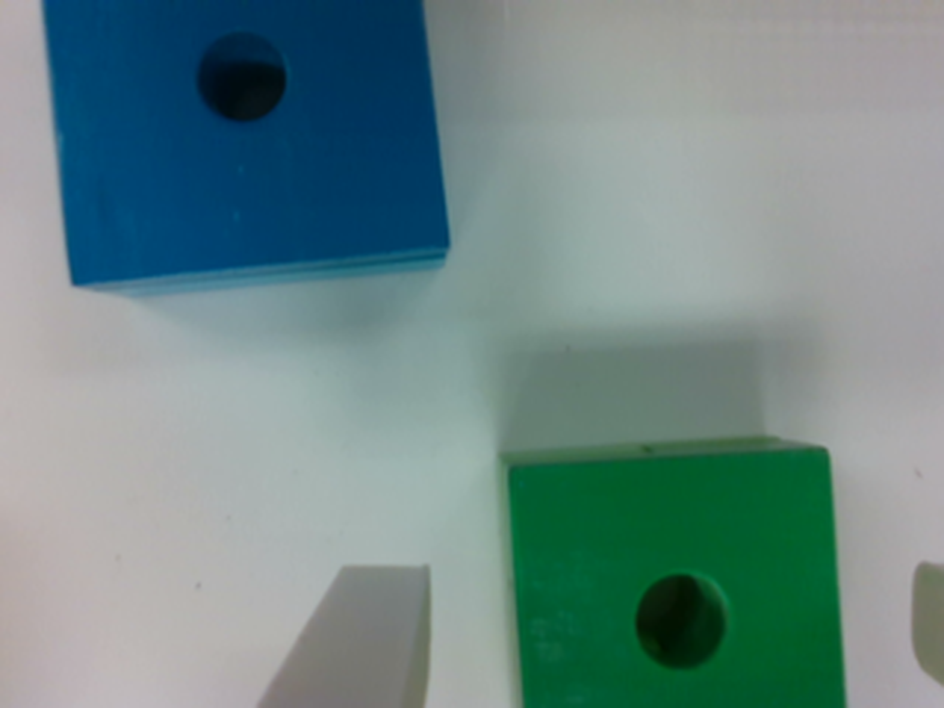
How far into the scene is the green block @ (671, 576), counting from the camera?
189 millimeters
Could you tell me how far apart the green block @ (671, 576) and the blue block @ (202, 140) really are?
126 millimeters
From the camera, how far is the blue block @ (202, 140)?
165 millimeters
